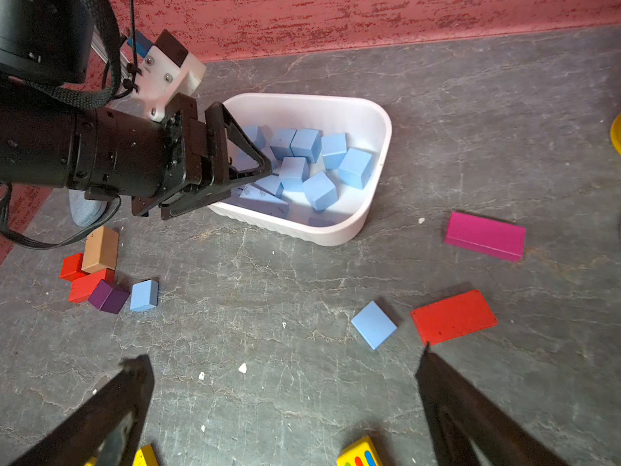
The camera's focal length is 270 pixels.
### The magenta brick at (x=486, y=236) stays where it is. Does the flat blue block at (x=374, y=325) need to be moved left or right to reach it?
right

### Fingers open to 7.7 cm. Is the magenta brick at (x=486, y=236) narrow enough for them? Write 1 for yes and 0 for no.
1

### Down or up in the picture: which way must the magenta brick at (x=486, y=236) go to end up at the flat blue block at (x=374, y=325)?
down

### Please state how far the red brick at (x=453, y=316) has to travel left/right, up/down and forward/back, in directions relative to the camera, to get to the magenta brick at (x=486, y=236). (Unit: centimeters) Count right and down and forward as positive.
4.3, -6.3, 2.0

